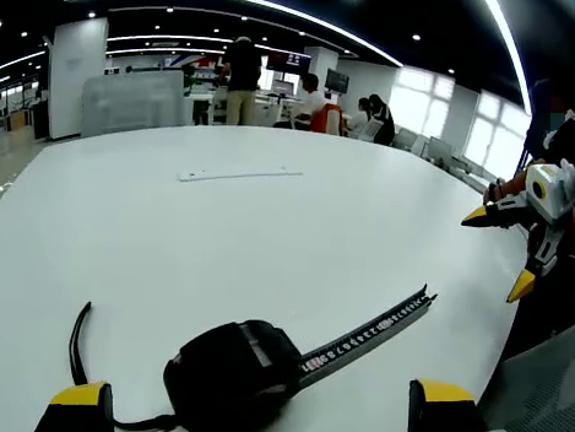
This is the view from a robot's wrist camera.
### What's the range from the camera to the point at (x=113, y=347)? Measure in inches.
~6.5 in

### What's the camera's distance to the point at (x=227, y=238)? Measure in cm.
~33.6 cm

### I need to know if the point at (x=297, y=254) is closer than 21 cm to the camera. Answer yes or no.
No

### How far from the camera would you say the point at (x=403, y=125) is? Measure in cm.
~573.2 cm

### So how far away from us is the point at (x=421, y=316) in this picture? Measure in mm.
~278 mm

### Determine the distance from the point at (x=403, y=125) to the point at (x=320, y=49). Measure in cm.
~290.7 cm

